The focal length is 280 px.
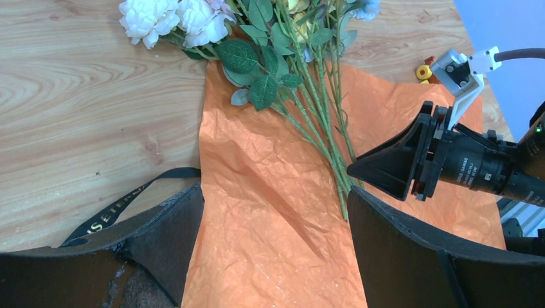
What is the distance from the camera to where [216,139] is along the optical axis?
0.333 metres

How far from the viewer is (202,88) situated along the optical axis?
34.3 centimetres

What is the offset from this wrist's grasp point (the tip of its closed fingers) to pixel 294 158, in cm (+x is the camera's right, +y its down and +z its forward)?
(2.5, -1.4, 22.8)

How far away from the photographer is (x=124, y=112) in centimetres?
29.7

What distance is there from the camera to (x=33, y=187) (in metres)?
0.249

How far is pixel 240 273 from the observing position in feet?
0.987

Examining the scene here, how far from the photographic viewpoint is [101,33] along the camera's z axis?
305 millimetres

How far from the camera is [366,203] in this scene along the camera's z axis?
118mm

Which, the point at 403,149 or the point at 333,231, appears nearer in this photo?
the point at 403,149

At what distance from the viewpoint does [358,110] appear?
1.483ft

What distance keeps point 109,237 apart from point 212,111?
0.270 metres

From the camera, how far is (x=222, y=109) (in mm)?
342

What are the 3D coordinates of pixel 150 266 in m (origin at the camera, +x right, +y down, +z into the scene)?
(-0.039, 0.034, 0.085)

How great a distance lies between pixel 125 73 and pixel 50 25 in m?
0.082

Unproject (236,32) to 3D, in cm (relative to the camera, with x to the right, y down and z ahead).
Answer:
(-5.0, -15.1, 33.6)

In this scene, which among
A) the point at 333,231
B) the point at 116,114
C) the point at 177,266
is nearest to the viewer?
the point at 177,266

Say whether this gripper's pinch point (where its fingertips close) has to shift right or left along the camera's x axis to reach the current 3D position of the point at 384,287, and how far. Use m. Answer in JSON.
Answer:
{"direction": "right", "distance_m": 0.039}

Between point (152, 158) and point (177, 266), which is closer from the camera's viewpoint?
point (177, 266)

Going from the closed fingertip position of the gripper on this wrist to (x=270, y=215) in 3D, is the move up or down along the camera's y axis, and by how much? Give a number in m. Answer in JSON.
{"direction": "down", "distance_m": 0.052}

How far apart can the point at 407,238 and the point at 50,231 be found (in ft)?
0.976

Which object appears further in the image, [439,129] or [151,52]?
[151,52]

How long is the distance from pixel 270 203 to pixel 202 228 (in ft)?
0.283

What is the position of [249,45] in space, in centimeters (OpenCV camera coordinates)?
(-3.2, -12.6, 31.5)

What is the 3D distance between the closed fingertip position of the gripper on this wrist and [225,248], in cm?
17.4

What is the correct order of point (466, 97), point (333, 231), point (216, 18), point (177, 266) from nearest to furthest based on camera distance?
1. point (177, 266)
2. point (466, 97)
3. point (216, 18)
4. point (333, 231)

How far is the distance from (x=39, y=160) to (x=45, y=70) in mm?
93

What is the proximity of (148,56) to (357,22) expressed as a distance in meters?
0.370
